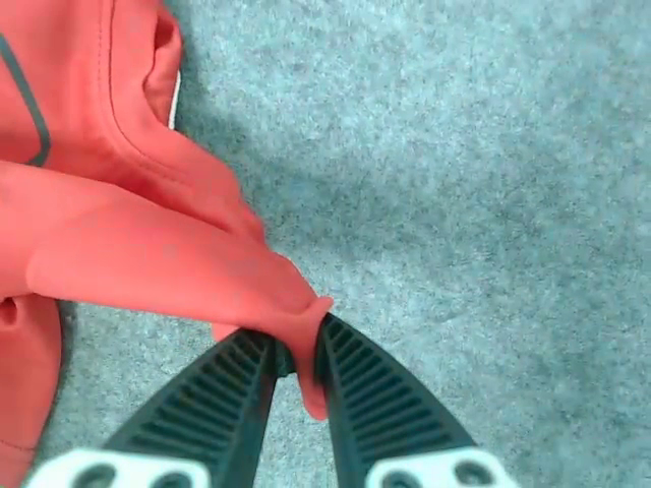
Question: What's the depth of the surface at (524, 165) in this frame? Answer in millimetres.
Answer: 197

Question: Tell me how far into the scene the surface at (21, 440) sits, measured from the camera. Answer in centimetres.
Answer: 19.5

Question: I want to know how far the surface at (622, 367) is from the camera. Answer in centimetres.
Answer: 20.9

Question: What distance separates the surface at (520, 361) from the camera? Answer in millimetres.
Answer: 210

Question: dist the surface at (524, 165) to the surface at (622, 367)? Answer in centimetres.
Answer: 10.3

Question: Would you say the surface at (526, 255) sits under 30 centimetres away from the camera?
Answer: Yep

